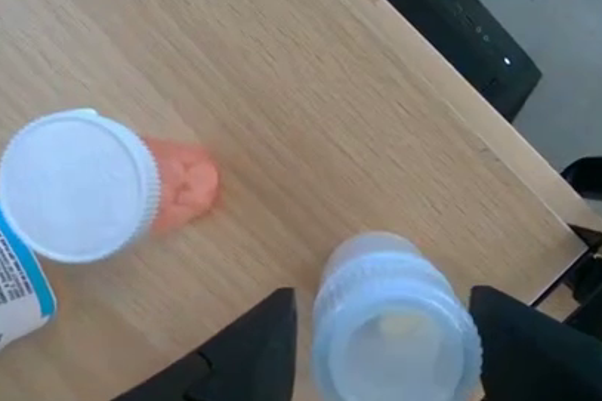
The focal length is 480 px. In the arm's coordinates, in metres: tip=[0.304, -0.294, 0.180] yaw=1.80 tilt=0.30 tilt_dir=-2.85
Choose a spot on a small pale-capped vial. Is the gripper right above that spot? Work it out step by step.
Small pale-capped vial: at (397, 333)
Where the gripper would land: (393, 306)
Offset right in the picture ≈ 0.000 m
Offset up in the picture ≈ -0.001 m
Picture right, in the arm's axes = (cos(yaw), sin(yaw)) = (cos(1.80), sin(1.80)) = (-0.227, 0.974)
Picture up, in the arm's axes = (-sin(yaw), cos(yaw)) = (-0.974, -0.227)
Move = offset right × picture right + offset up × picture up = 0.000 × (-0.227, 0.974) + (-0.001) × (-0.974, -0.227) = (0.001, 0.000) m
New position = tip + move = (0.304, -0.294) + (0.001, 0.000) = (0.305, -0.294) m
Distance to move = √(0.001² + 0.000²) = 0.001 m
Lined up (within 0.02 m)? 0.001 < 0.02, so yes
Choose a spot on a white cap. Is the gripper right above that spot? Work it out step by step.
White cap: at (85, 187)
Where the gripper would land: (393, 306)
Offset right in the picture ≈ -0.055 m
Offset up in the picture ≈ 0.026 m
Picture right, in the arm's axes = (cos(yaw), sin(yaw)) = (cos(1.80), sin(1.80)) = (-0.227, 0.974)
Picture up, in the arm's axes = (-sin(yaw), cos(yaw)) = (-0.974, -0.227)
Move = offset right × picture right + offset up × picture up = -0.055 × (-0.227, 0.974) + 0.026 × (-0.974, -0.227) = (-0.013, -0.059) m
New position = tip + move = (0.304, -0.294) + (-0.013, -0.059) = (0.291, -0.353) m
Distance to move = √((-0.013)² + (-0.059)²) = 0.060 m
Lined up (within 0.02 m)? 0.060 ≥ 0.02, so no
